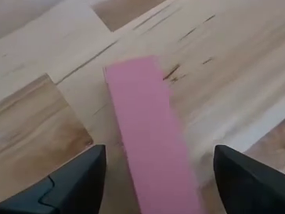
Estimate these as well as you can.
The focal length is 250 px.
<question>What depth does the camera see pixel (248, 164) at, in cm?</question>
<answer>Close to 8.5cm.</answer>
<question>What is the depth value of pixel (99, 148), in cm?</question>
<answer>Depth: 9.9cm.</answer>
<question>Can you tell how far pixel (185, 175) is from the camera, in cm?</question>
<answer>10.3cm, roughly.</answer>
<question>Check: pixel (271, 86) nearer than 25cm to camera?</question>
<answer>Yes.</answer>
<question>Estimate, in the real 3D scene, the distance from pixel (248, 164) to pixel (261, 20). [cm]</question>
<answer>About 9.4cm, straight-line.</answer>
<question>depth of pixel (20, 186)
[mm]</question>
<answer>Approximately 113mm.</answer>
